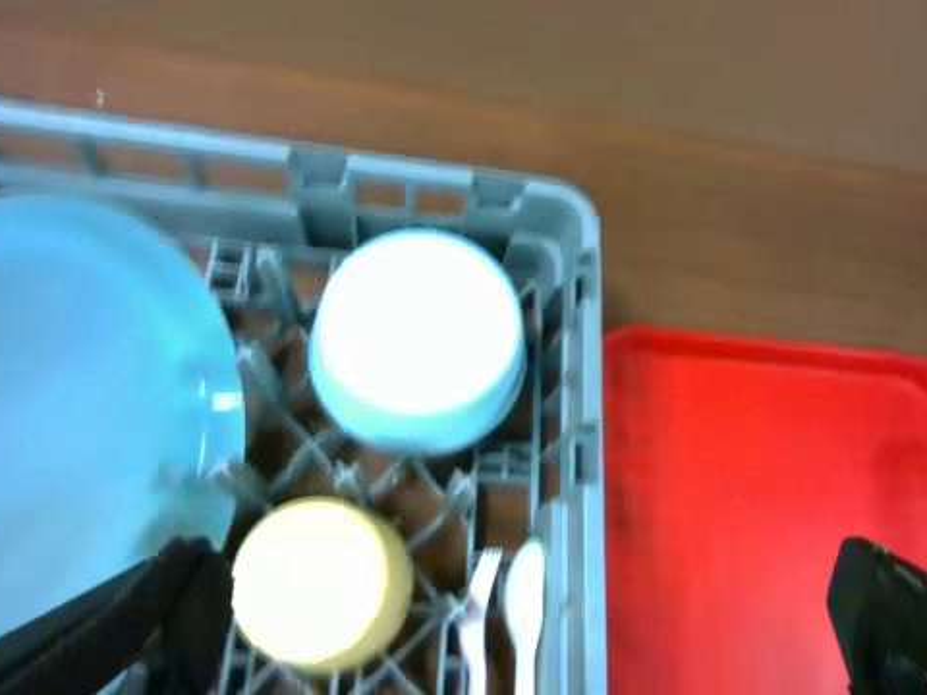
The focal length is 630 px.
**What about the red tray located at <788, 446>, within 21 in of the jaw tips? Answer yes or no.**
yes

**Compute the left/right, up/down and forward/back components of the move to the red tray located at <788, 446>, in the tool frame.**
6.8 in right, then 6.7 in down, then 10.8 in forward

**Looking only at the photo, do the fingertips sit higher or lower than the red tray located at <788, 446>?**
lower

